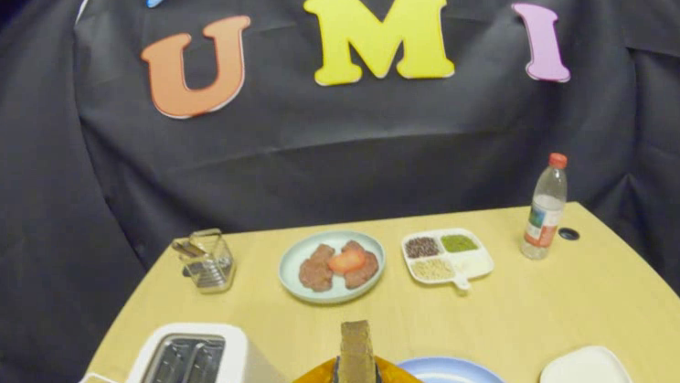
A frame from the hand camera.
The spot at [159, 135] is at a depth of 68.8 centimeters.
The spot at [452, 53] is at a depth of 64.4 centimeters.
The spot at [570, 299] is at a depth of 35.1 centimeters.
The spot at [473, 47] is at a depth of 63.1 centimeters.
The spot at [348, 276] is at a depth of 49.0 centimeters.
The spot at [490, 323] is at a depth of 35.3 centimeters.
